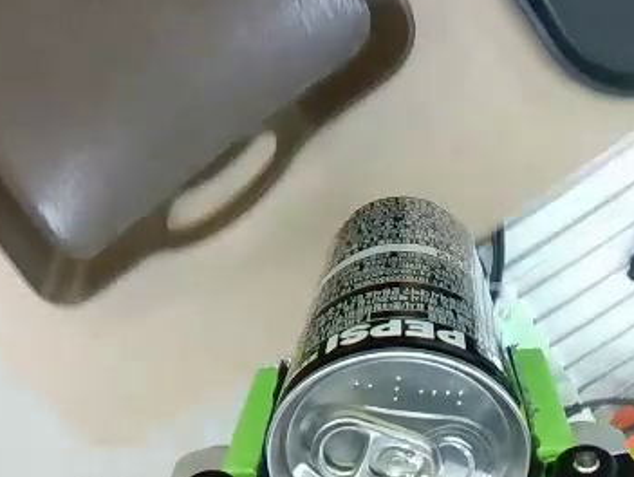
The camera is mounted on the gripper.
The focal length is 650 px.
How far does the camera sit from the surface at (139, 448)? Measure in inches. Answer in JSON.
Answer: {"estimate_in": 19}
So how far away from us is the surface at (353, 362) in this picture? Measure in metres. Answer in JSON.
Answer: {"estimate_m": 0.11}
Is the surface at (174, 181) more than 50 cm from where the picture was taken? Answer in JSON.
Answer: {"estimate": false}
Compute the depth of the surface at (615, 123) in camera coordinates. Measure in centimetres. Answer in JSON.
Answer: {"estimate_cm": 35}
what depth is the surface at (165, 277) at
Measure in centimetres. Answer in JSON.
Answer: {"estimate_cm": 41}
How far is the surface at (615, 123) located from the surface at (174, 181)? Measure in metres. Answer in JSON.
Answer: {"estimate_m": 0.26}
